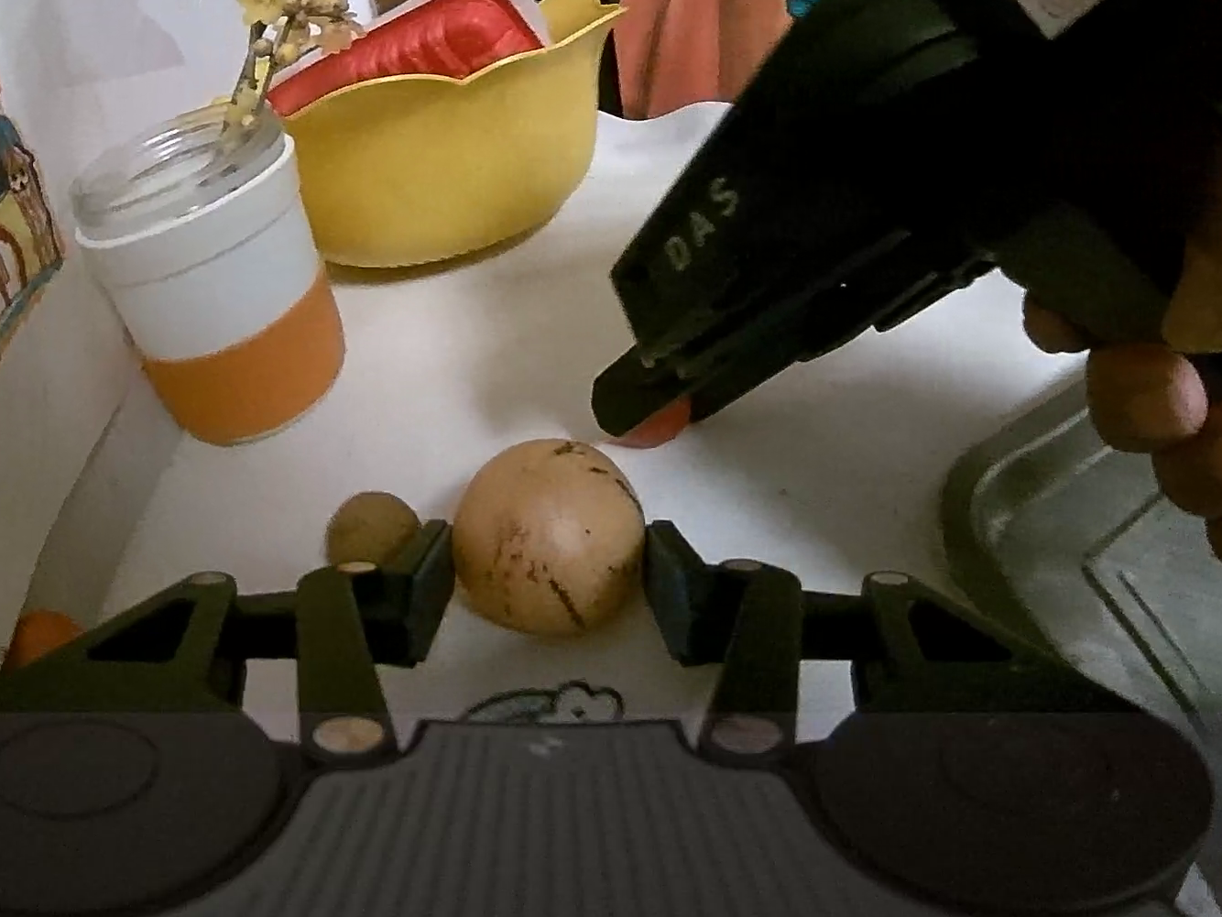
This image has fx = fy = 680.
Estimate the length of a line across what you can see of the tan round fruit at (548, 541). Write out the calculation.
True size ~ 4.4 cm
Edge pixels: (548, 440), (548, 635)
Size in the image = 635 - 440 = 195 px
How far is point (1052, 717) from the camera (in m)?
0.050
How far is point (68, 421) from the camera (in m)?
0.178
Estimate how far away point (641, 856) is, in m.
0.043
